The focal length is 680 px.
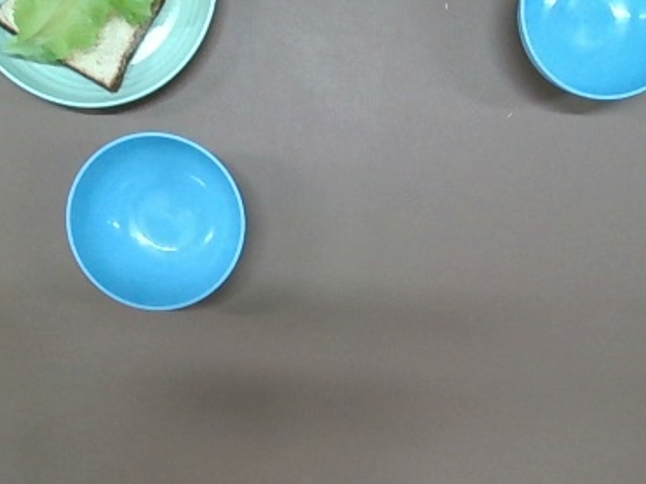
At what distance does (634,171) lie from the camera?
1.866 feet

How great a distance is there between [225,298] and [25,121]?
8.63 inches

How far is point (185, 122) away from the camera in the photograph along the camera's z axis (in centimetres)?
55.3

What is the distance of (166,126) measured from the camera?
553mm

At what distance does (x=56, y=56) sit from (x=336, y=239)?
0.265m

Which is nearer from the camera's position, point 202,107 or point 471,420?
point 202,107

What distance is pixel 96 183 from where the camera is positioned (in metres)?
0.519

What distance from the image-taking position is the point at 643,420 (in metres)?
0.593

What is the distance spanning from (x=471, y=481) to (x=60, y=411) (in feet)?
1.202

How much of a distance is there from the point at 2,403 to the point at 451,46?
48.5 centimetres

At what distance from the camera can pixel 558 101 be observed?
56.0 centimetres

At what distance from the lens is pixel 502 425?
590 millimetres

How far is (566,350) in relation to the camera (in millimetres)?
584

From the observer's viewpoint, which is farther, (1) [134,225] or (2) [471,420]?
(2) [471,420]

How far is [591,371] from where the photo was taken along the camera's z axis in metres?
0.587

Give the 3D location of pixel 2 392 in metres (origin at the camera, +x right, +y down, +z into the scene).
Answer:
(-0.277, 0.130, 0.572)

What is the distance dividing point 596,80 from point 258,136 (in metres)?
0.272

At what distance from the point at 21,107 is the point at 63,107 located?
34 mm

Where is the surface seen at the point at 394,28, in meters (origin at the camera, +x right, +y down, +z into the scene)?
(0.057, -0.172, 0.550)

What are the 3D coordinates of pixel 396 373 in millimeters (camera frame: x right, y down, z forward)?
(63, 114, 582)
